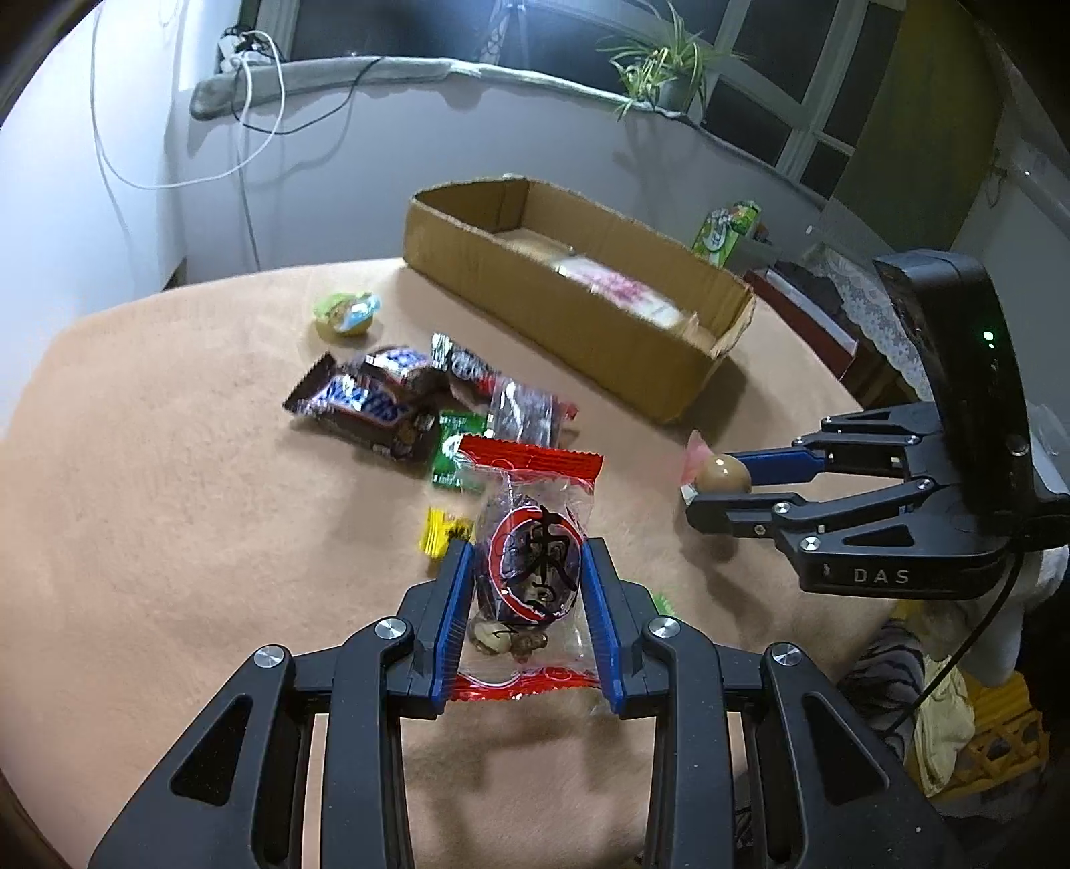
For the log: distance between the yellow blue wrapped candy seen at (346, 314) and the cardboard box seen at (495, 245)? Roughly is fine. 102mm
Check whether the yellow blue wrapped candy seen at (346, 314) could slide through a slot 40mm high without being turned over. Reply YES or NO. YES
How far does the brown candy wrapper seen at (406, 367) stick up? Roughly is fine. 43mm
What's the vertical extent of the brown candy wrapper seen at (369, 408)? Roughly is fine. 38mm
